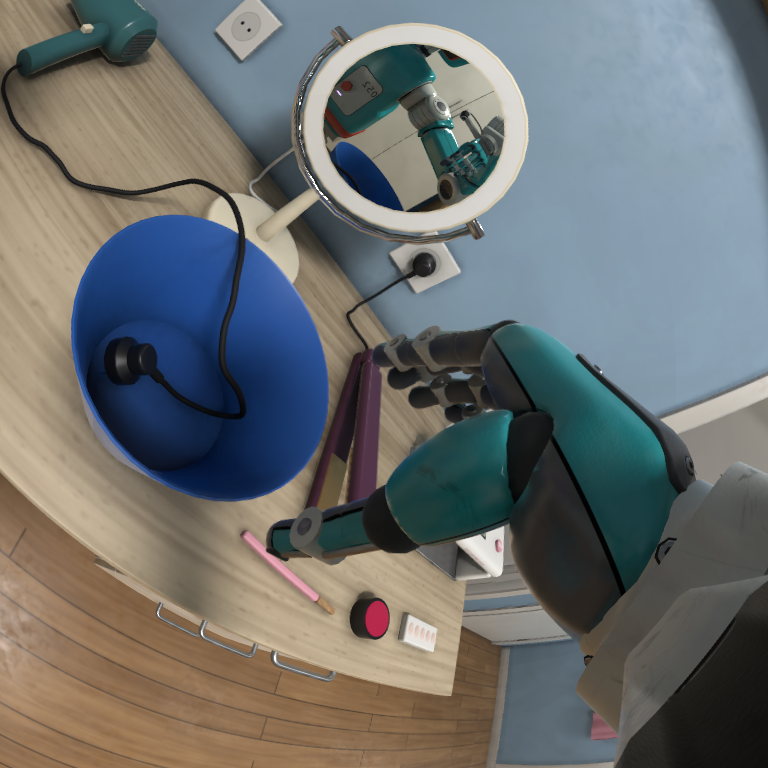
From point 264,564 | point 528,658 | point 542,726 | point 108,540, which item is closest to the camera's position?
point 108,540

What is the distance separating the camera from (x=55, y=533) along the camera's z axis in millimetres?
598

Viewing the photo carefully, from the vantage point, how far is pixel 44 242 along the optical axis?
0.667 feet

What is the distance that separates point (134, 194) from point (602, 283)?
0.648 meters

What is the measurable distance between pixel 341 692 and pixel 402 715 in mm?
485

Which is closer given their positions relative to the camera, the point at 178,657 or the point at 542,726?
the point at 178,657

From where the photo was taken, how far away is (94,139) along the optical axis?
252 mm

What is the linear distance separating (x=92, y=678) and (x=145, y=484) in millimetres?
873

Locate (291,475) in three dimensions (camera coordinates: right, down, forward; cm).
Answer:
(-6.1, 6.0, 23.4)

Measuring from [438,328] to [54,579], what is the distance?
1.033m

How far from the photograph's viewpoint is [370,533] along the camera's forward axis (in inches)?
2.69

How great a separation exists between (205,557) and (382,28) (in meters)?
0.498

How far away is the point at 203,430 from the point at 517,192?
19.64 inches

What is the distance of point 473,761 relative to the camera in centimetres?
150.5

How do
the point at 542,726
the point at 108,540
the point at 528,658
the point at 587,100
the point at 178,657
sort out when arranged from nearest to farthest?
the point at 108,540 < the point at 587,100 < the point at 178,657 < the point at 542,726 < the point at 528,658

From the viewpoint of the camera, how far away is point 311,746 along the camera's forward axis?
2.848 feet

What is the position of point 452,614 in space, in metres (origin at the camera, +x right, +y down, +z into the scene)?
(0.115, 0.388, 0.536)

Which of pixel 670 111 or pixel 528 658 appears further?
pixel 528 658

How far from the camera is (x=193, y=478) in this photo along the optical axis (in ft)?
0.784

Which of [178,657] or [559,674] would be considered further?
[559,674]

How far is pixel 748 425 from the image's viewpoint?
1.066 m

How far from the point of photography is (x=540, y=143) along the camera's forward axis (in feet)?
1.331

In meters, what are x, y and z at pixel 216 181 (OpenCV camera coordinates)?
(-0.220, -0.266, 0.405)
